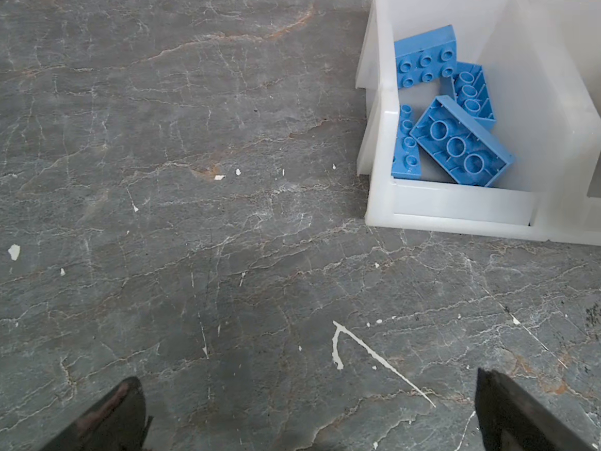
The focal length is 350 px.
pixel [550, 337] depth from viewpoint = 216 millimeters
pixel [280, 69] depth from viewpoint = 310 millimeters
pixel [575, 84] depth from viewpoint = 204 millimeters
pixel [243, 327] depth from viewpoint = 210 millimeters
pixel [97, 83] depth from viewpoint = 291 millimeters
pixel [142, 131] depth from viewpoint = 271 millimeters
